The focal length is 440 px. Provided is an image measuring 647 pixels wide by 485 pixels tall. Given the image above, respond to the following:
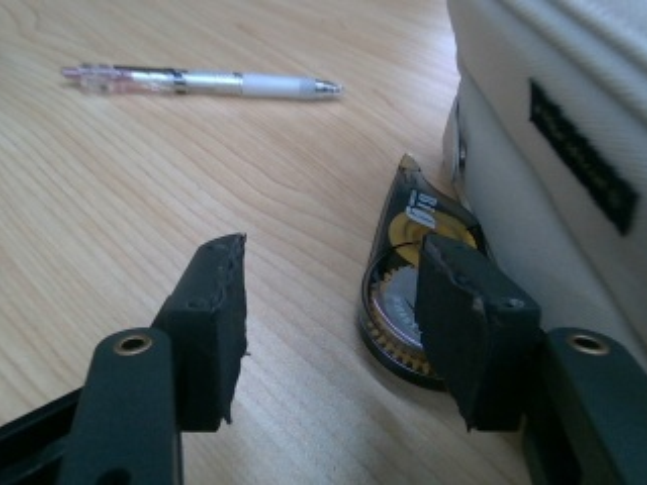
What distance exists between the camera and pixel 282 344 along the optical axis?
137 millimetres

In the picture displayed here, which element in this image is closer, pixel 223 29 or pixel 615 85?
pixel 615 85

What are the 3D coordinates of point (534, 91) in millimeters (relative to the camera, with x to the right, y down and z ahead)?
(50, -36, 107)

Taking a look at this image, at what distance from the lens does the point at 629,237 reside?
88mm

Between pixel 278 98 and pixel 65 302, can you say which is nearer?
pixel 65 302

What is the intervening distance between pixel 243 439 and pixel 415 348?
5.4 cm

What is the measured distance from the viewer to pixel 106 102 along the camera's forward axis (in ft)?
0.716

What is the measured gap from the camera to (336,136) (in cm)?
21.6

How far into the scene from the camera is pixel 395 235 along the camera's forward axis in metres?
0.154

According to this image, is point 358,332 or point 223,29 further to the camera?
point 223,29

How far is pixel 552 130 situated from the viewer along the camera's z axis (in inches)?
4.09

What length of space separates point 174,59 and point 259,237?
0.502 ft

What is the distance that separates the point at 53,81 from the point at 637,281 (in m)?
0.266

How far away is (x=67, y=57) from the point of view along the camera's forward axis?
0.804ft

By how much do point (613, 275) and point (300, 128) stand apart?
6.23 inches

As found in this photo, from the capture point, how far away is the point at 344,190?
0.190 metres

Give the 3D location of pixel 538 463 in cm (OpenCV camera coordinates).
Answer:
(3.3, 3.4, 6.9)

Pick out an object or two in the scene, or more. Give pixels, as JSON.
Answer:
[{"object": "clear-and-white pen", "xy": [203, 81]}]
